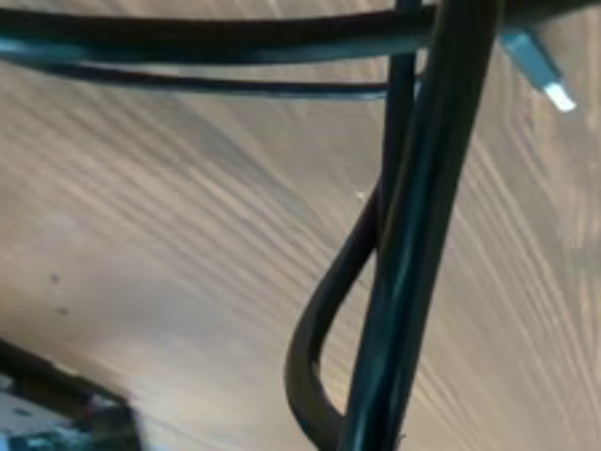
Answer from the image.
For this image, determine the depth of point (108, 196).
About 13.0 inches from the camera.

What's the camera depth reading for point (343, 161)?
Estimated at 12.1 inches.

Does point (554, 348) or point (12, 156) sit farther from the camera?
Point (554, 348) is farther.

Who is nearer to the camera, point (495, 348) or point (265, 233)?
Point (265, 233) is nearer.

